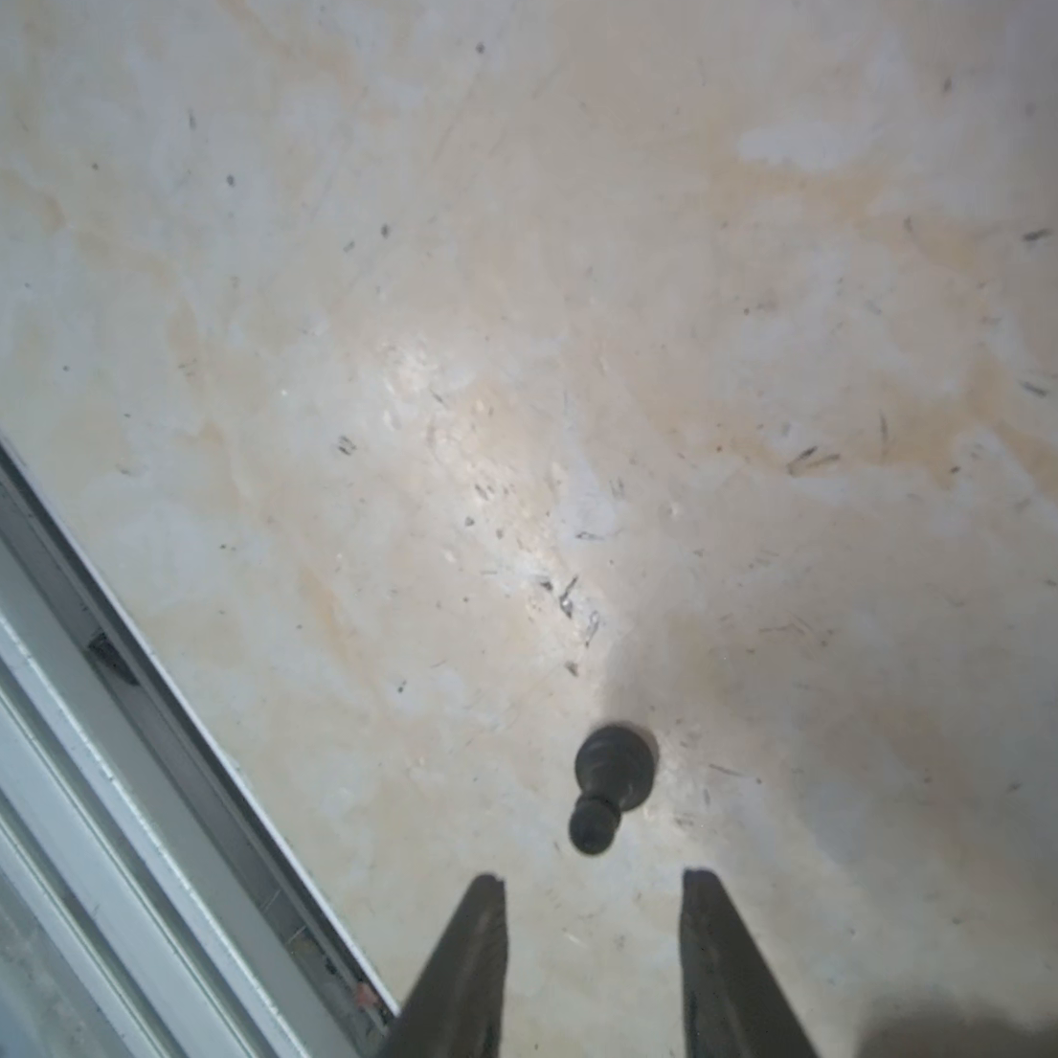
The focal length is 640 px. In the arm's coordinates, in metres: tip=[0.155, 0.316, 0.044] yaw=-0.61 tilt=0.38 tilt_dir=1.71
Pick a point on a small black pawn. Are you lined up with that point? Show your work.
Small black pawn: at (617, 764)
Spot straight below the gripper: (625, 809)
Gap right in the image ≈ -0.004 m
Gap up in the image ≈ 0.004 m
Image right, in the arm's axes = (cos(yaw), sin(yaw)) = (cos(-0.61), sin(-0.61)) = (0.820, -0.573)
Image up, in the arm's axes = (-sin(yaw), cos(yaw)) = (0.573, 0.820)
Move = gap right × image right + gap up × image up = -0.004 × (0.820, -0.573) + 0.004 × (0.573, 0.820) = (-0.001, 0.006) m
New position = tip + move = (0.155, 0.316) + (-0.001, 0.006) = (0.154, 0.322) m
Distance to move = √((-0.001)² + 0.006²) = 0.006 m
Lined up (within 0.02 m)? 0.006 < 0.02, so yes
